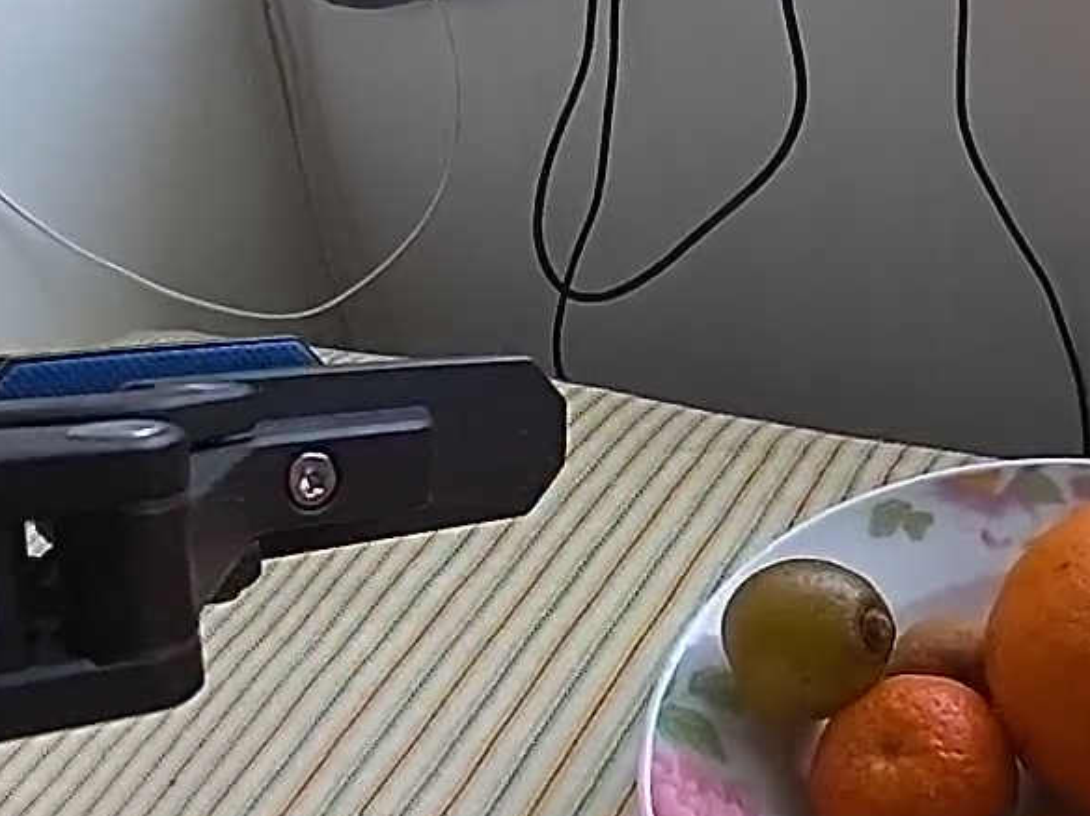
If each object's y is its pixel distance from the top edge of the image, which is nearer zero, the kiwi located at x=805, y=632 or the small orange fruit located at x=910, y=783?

the kiwi

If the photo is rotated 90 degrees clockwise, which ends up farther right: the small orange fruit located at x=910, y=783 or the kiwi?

the kiwi

